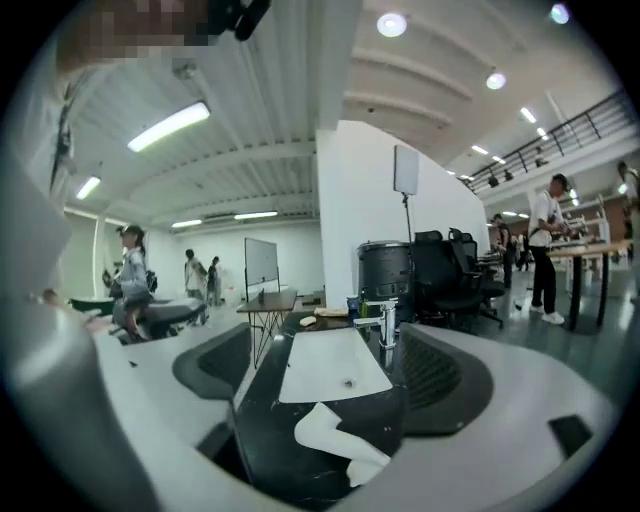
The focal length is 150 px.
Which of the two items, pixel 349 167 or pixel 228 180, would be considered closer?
pixel 349 167

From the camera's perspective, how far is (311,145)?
1.963m

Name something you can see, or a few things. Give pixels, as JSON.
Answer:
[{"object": "basin", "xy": [330, 366]}, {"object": "white cloth", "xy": [334, 439]}]

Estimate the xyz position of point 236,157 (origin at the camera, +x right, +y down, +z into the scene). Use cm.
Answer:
(-129.6, -147.8, 192.0)

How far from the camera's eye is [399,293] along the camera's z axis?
153.7 centimetres

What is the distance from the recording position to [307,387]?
353 millimetres

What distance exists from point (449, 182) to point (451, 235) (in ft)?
5.867

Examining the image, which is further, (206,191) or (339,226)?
(206,191)

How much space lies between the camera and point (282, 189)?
3450 millimetres

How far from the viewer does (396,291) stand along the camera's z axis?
1.543 m

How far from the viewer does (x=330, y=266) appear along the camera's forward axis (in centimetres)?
143.0

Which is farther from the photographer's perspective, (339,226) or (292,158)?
(292,158)

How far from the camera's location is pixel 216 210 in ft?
12.192

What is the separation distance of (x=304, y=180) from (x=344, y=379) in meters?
3.455

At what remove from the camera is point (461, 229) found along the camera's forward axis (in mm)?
2262

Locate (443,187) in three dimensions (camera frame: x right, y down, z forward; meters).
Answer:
(2.354, -1.276, 2.311)

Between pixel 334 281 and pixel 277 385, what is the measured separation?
111.7 cm

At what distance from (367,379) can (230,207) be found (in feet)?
15.087
